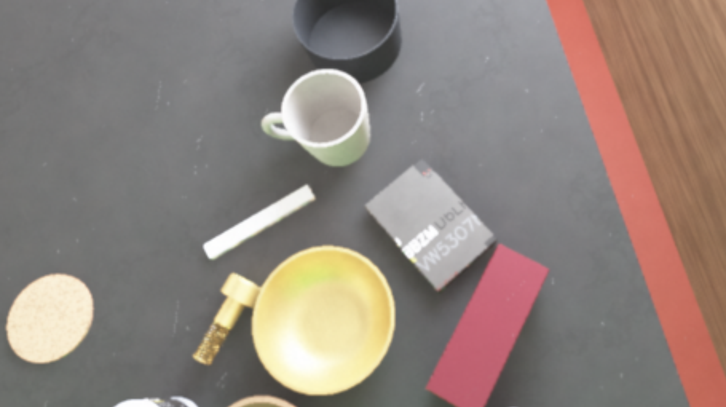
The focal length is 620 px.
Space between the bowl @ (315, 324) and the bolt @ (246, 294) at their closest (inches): 0.4 in
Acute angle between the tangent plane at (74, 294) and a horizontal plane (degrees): 1°
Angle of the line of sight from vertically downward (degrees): 18°
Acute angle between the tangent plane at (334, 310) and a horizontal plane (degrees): 0°
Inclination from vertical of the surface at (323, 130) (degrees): 89°
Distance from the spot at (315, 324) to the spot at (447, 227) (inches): 6.6 in
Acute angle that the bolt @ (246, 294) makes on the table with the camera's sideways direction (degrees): 61°
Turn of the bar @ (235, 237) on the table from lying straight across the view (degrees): 29°
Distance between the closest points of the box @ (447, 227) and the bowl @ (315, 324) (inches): 1.5 in
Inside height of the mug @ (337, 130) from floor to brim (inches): 3.0 in
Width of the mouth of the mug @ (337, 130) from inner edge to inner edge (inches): 3.1 in
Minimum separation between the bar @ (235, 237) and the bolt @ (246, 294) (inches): 1.3 in
